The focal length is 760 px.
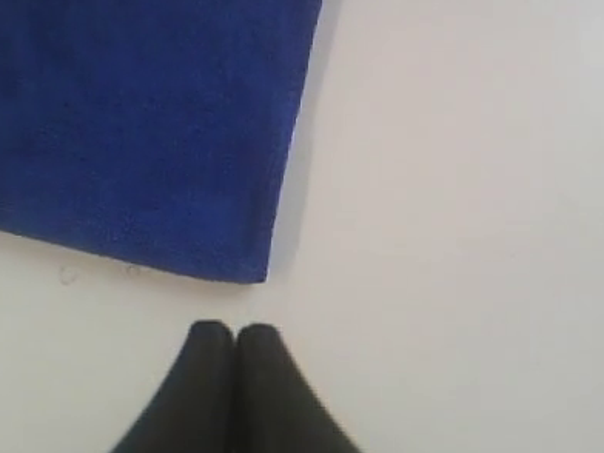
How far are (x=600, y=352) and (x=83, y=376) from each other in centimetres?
22.2

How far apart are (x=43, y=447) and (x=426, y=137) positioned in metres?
0.219

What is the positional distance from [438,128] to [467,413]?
12.5cm

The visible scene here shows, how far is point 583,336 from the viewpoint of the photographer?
341 millimetres

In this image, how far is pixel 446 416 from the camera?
0.335 m

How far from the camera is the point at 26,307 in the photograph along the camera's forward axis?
1.118 feet

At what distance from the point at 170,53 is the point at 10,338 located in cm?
15.0

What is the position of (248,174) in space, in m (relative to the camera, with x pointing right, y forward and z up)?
(-0.024, 0.340, 0.023)

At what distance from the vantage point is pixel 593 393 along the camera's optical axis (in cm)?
33.7

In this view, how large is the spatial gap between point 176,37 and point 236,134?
0.182ft

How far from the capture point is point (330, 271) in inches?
13.55

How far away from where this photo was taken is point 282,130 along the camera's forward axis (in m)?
0.345

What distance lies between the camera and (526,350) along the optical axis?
1.114ft

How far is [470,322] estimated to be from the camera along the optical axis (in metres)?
0.341

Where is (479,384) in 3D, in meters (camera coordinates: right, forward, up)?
(0.075, 0.337, -0.067)

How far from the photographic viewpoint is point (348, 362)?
338 mm

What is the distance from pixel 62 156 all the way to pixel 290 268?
0.117 metres

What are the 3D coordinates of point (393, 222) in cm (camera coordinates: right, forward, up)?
(4.1, 34.8, 0.2)
